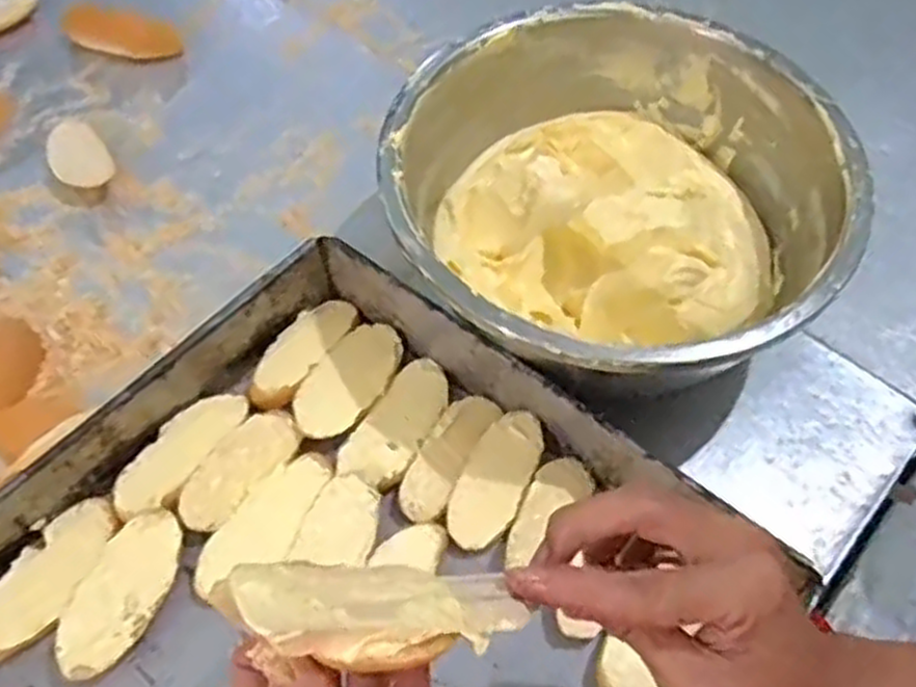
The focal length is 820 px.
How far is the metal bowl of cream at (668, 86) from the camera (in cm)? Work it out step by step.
Edges: (379, 198), (873, 198)
Actual size: about 32.8 cm
Apparent size = 873 - 379 = 494 px
Distance = focal length * actual size / apparent size = 820 * 32.8 / 494 = 54.4 cm
